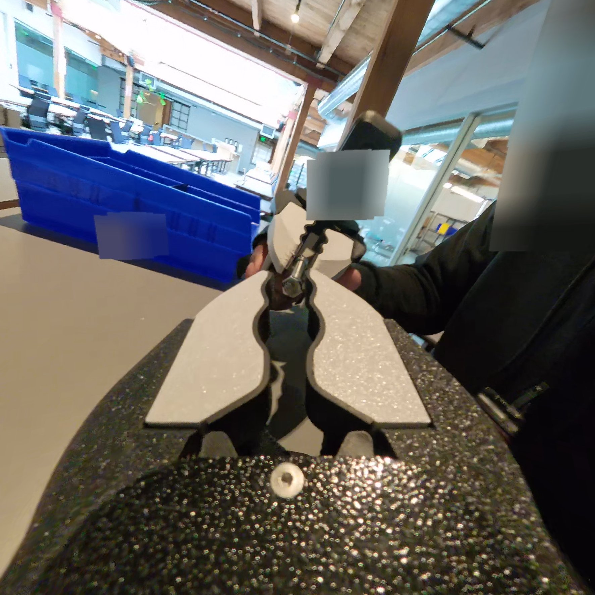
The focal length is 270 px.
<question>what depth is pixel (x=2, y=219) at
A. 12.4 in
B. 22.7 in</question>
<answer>A</answer>
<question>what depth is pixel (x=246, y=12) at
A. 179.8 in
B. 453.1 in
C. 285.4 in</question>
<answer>A</answer>
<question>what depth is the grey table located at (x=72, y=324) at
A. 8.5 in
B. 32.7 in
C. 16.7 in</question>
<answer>A</answer>
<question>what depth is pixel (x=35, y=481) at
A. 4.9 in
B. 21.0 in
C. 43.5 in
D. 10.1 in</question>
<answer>A</answer>
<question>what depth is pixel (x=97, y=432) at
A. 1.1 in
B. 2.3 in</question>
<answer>B</answer>
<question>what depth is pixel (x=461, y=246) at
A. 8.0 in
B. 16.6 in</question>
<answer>B</answer>
